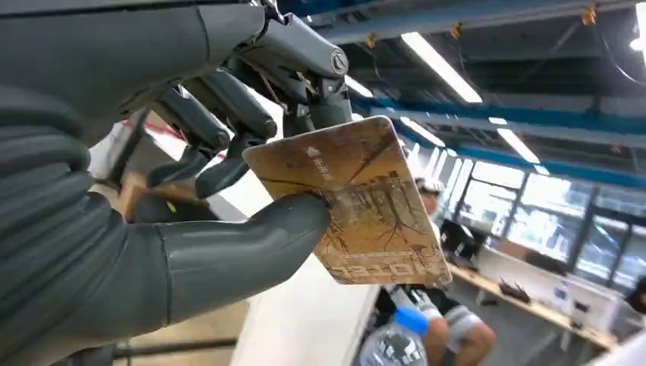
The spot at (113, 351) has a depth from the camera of 36 cm.
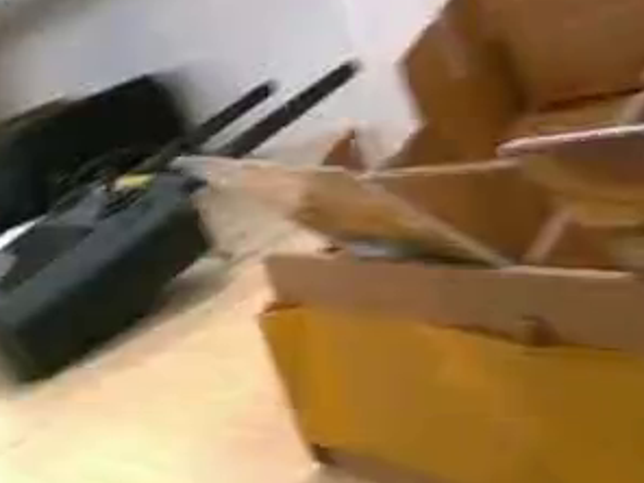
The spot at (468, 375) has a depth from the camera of 22 cm.
